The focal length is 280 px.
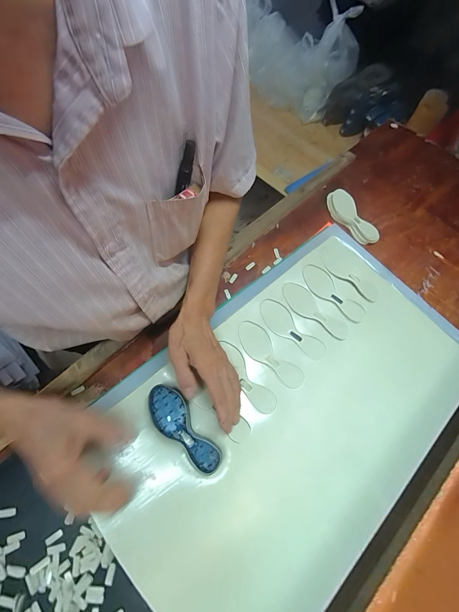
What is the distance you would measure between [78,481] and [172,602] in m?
0.195

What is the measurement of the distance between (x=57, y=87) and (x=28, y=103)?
0.064ft

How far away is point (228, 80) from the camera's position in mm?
261

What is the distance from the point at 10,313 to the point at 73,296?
4.9 centimetres

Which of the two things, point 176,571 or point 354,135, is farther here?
point 354,135

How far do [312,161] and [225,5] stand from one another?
3.076 ft

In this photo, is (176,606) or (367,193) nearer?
(176,606)

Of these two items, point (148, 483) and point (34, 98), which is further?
point (148, 483)

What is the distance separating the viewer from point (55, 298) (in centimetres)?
25.4

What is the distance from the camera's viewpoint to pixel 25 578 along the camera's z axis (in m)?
0.369

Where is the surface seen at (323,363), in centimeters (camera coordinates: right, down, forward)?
(15.3, 9.4, 45.6)

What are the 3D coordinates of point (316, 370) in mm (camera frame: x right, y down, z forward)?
(141, 103, 452)

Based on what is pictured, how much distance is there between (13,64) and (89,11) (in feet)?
0.161

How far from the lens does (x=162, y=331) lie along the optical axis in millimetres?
509

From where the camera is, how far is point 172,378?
0.414 m

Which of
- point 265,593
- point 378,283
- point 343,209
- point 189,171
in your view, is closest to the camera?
point 189,171

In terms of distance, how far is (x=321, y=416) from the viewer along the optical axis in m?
0.423

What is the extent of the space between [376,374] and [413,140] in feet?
2.194

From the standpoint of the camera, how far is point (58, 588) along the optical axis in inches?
14.48

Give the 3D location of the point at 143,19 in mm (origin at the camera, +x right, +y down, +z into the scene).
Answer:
(-51, -171, 167)

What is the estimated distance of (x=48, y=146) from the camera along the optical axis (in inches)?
7.09

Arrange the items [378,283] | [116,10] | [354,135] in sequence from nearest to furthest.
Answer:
1. [116,10]
2. [378,283]
3. [354,135]

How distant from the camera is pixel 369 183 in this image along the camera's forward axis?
66.6 centimetres
